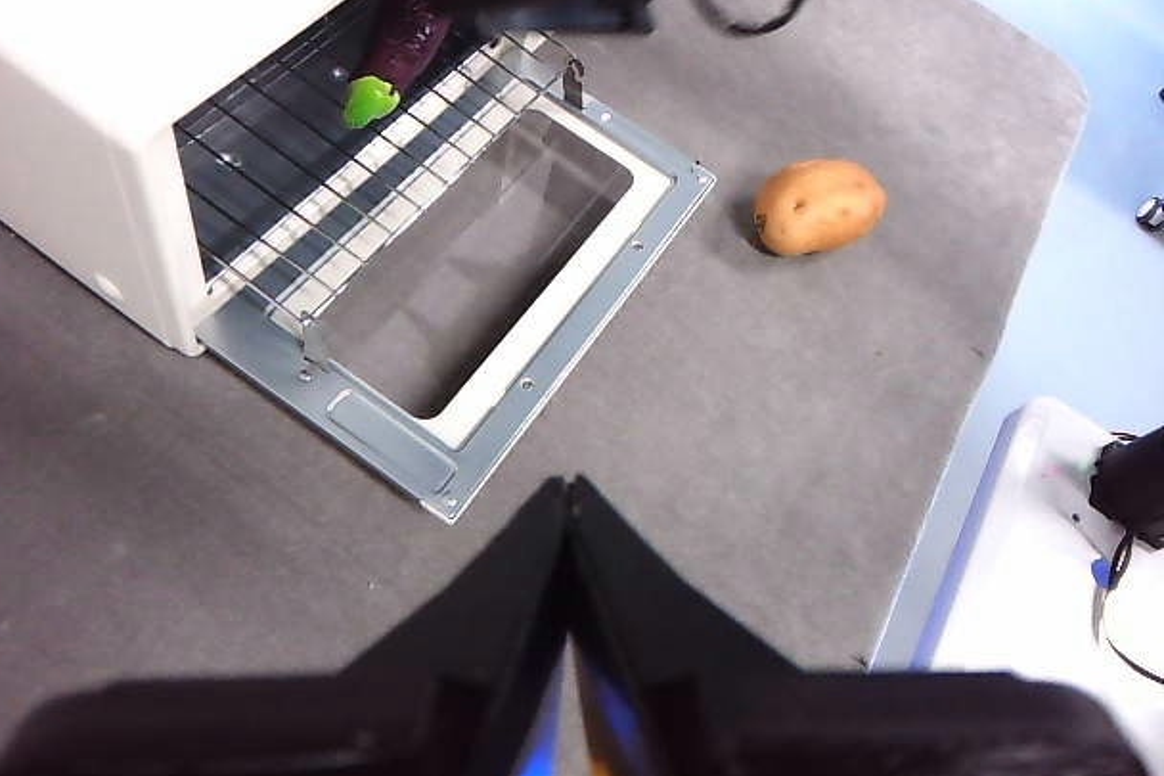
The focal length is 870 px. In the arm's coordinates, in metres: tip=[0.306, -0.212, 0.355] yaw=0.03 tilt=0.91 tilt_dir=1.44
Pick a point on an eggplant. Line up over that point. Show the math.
Eggplant: pixel (410, 31)
Spot straight below the gripper: (425, 761)
Error right in the image ≈ -0.044 m
Error up in the image ≈ 0.343 m
Image right, in the arm's axes = (cos(yaw), sin(yaw)) = (cos(0.03), sin(0.03)) = (1.000, 0.030)
Image up, in the arm's axes = (-sin(yaw), cos(yaw)) = (-0.030, 1.000)
Move = error right × image right + error up × image up = -0.044 × (1.000, 0.030) + 0.343 × (-0.030, 1.000) = (-0.054, 0.342) m
Goal = tip + move = (0.306, -0.212) + (-0.054, 0.342) = (0.252, 0.130) m
Distance to move = √((-0.054)² + 0.342²) = 0.346 m
Lined up to begin with (within 0.02 m)? 0.346 ≥ 0.02, so no
